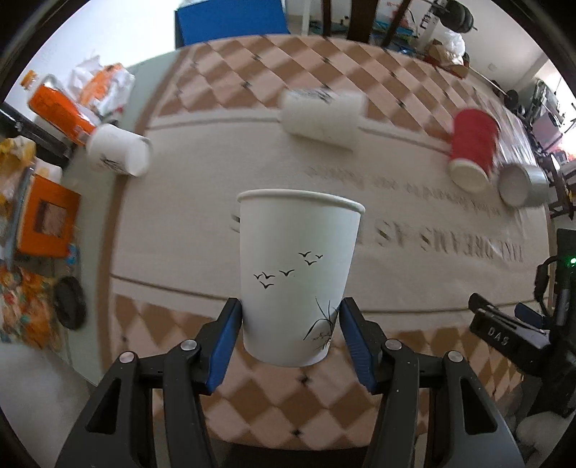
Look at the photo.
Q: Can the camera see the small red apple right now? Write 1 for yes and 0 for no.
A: 0
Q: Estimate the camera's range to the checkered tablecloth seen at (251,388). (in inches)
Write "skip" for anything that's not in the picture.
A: The scene depth at the checkered tablecloth seen at (251,388) is 8 inches.
